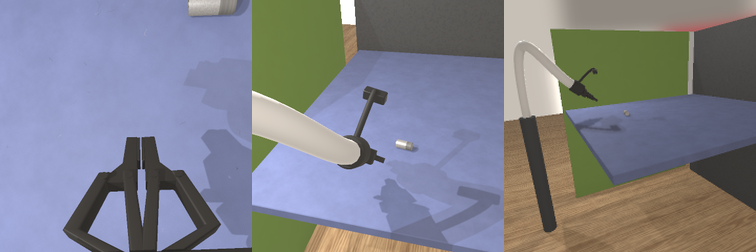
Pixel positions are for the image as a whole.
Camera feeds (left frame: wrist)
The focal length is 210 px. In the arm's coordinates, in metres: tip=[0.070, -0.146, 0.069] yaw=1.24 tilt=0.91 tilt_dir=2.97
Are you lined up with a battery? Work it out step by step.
Battery: pixel (211, 7)
Where the gripper would land if lowered vertically: (156, 142)
Error right in the image ≈ 0.067 m
Error up in the image ≈ 0.144 m
Image right, in the arm's axes = (cos(yaw), sin(yaw)) = (cos(1.24), sin(1.24)) = (0.325, 0.946)
Image up, in the arm's axes = (-sin(yaw), cos(yaw)) = (-0.946, 0.325)
Move = error right · image right + error up · image up = 0.067 · (0.325, 0.946) + 0.144 · (-0.946, 0.325) = (-0.114, 0.110) m
Goal = tip + move = (0.070, -0.146) + (-0.114, 0.110) = (-0.044, -0.036) m
Distance to move = √((-0.114)² + 0.110²) = 0.158 m
Lined up (within 0.02 m)? 0.158 ≥ 0.02, so no
